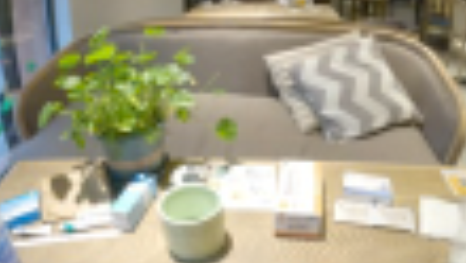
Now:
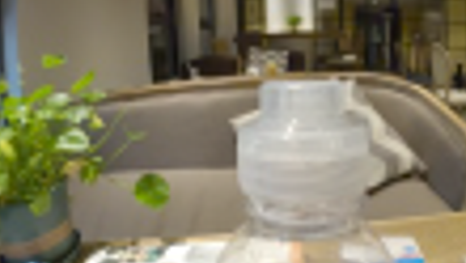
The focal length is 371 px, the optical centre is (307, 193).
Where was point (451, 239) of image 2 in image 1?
[415, 184]
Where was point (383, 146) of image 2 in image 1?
[389, 97]
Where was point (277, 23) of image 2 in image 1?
out of view
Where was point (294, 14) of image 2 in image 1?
out of view
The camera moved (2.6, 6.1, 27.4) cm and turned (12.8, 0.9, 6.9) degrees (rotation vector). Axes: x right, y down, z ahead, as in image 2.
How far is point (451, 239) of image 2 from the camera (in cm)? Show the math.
Same point in image 1: (415, 184)
Lens distortion: too large to triangulate
Depth by eye: about 48.1 cm
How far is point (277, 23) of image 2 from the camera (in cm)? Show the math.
Same point in image 1: out of view, so can't triangulate
Depth by eye: about 462.2 cm
